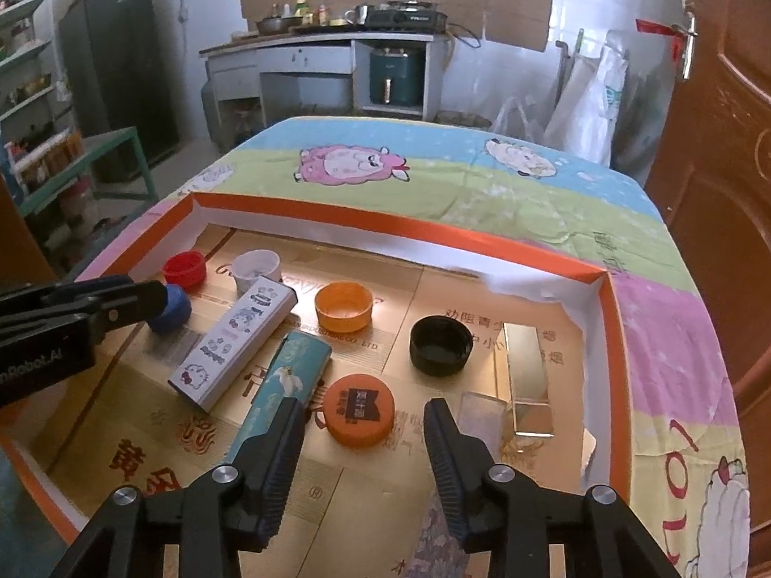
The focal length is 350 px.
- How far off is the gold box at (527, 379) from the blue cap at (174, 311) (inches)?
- Best guess: 7.2 in.
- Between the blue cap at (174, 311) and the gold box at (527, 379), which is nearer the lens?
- Should be the gold box.
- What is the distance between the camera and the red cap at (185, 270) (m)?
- About 0.209 m.
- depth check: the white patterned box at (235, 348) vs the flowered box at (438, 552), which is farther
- I'd go with the white patterned box.
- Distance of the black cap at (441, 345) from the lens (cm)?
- About 16.4 cm from the camera.
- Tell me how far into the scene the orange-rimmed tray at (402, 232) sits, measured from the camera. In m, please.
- It's about 0.206 m away.
